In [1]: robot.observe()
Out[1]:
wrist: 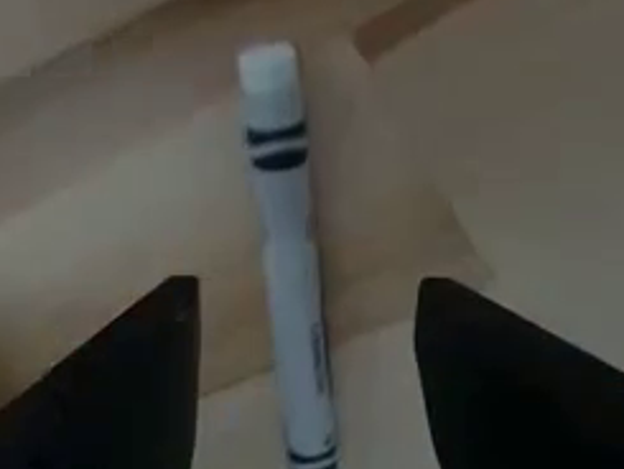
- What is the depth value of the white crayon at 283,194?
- 4.9 in
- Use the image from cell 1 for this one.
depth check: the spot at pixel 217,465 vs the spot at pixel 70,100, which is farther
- the spot at pixel 217,465
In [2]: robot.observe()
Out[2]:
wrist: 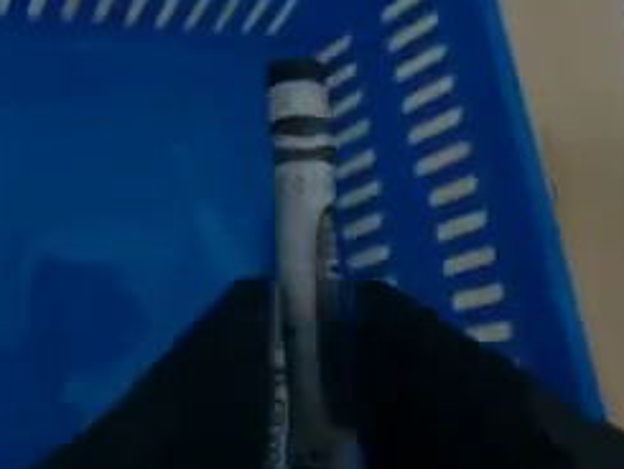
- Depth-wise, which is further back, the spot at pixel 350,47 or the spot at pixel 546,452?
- the spot at pixel 350,47
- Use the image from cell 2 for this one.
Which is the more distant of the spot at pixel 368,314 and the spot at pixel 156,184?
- the spot at pixel 156,184
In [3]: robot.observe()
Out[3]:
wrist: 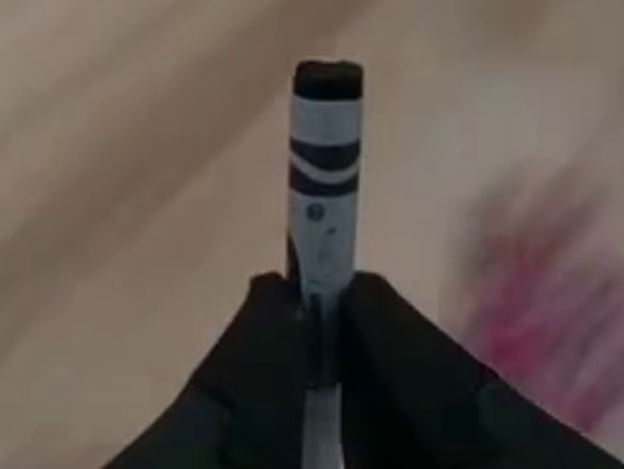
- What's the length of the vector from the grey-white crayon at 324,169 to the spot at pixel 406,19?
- 11.2 in
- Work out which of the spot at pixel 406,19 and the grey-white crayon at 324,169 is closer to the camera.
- the grey-white crayon at 324,169
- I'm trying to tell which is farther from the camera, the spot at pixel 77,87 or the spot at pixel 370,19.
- the spot at pixel 370,19
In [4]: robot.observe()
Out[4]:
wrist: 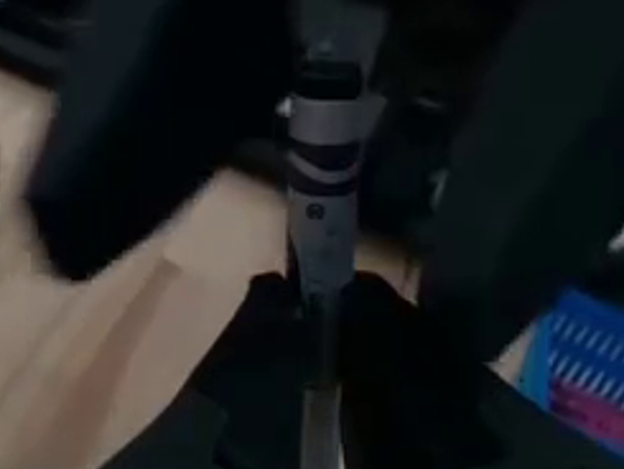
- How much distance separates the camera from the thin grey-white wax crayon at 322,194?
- 3.9 in
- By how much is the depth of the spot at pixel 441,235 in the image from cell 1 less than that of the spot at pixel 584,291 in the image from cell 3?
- 8.2 in
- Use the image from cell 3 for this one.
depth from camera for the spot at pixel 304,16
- 13.2 in
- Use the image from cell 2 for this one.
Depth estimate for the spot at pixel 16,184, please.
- 6.4 in
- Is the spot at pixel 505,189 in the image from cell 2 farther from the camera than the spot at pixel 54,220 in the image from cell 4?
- yes
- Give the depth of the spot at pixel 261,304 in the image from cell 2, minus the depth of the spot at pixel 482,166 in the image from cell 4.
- 1.1 in
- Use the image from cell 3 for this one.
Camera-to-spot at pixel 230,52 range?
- 12.2 in
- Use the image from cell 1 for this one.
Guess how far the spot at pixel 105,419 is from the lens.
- 2.6 in
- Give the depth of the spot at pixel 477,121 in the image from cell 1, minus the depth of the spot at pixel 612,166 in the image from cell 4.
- 1.5 in
